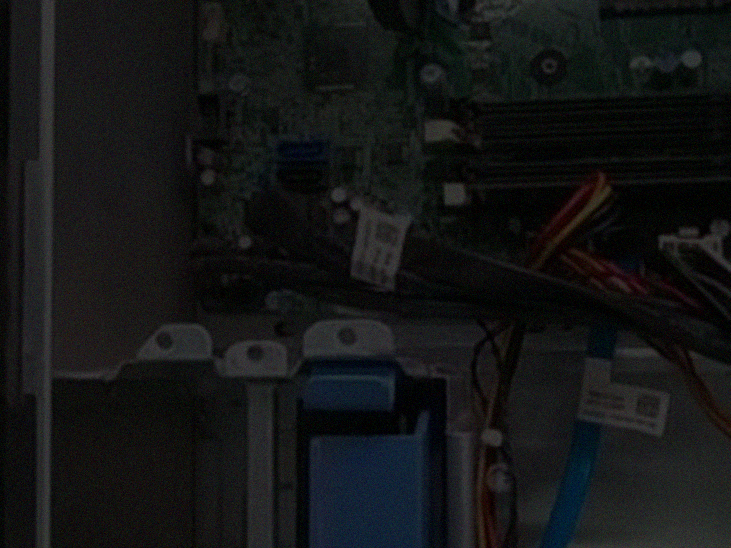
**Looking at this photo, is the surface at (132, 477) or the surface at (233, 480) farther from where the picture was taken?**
It would be the surface at (233, 480).

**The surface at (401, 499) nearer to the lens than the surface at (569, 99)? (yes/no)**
Yes

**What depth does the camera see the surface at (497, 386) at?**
271 mm or so.

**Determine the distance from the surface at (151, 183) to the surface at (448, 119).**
Looks like 94 mm.

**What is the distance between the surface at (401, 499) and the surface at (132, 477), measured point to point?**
They're about 125 mm apart.

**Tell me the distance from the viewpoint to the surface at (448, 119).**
313 mm from the camera.

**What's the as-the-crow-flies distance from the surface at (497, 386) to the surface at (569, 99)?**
Straight line: 103 mm.

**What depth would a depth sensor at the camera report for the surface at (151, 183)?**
Its depth is about 299 mm.

